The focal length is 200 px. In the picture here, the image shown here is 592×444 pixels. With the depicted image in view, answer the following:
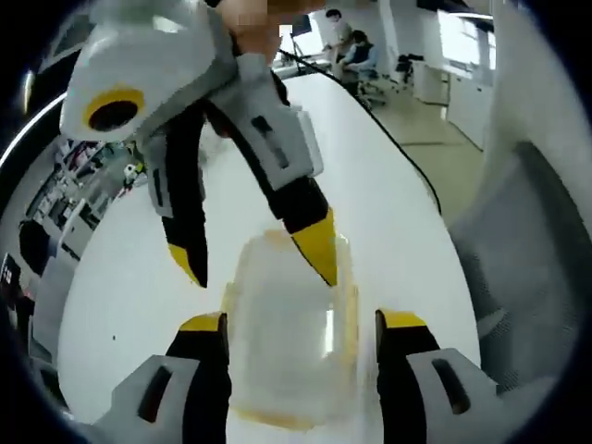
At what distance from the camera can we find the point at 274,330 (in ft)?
0.658

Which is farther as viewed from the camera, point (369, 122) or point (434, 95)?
point (434, 95)

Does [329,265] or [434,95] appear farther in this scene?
[434,95]

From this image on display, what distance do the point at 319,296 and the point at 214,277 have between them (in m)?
0.156

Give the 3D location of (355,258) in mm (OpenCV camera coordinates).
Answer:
(70, 45, 241)

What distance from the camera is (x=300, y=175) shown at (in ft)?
0.290

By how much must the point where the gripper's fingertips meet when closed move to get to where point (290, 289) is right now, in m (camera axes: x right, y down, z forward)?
(-0.010, 0.031, 0.108)

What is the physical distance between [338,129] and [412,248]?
14.82 inches

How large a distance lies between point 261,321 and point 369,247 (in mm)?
166

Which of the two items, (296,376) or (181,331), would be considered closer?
(181,331)

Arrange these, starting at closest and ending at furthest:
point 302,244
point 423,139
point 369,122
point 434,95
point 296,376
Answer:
1. point 302,244
2. point 296,376
3. point 369,122
4. point 423,139
5. point 434,95

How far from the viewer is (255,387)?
0.514 ft

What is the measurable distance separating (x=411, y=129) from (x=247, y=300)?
8.453ft

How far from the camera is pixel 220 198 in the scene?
385 millimetres

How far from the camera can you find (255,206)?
34.3 centimetres

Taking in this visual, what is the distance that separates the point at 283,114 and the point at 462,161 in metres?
2.261

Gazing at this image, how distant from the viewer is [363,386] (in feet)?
0.464

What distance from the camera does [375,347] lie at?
0.549 ft

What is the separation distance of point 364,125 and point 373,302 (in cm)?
45.8

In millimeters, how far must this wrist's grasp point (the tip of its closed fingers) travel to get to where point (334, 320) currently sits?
101

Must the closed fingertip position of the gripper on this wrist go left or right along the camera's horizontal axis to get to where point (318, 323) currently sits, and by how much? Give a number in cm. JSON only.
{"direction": "right", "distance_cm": 2.2}

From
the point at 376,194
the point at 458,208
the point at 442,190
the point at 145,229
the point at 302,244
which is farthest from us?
the point at 442,190

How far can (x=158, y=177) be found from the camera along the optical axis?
0.330 feet

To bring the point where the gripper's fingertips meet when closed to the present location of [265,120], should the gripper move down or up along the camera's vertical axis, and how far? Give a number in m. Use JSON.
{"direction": "up", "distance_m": 0.094}

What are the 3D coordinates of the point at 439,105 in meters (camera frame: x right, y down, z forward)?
(2.478, -2.087, 2.376)

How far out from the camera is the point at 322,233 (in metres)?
0.105

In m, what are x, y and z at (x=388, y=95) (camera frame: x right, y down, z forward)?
(1.668, -2.410, 2.883)
